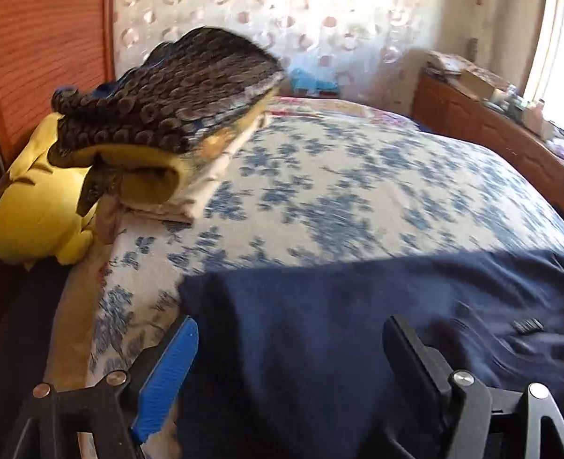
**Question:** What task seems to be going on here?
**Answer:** The gripper seems to be handling or folding a piece of clothing laid out on the bed.

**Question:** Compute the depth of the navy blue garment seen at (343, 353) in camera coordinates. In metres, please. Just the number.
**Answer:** 0.144

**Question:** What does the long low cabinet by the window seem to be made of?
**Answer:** Brown wood

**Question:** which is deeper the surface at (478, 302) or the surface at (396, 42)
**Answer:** surface at (396, 42)

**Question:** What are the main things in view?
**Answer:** A bed, folded bedding, a dark cloth, a yellow plush toy, a curtain, a wooden cabinet and gripper fingers

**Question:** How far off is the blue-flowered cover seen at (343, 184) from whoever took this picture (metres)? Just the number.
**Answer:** 0.296

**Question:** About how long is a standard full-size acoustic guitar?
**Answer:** About 1 metre

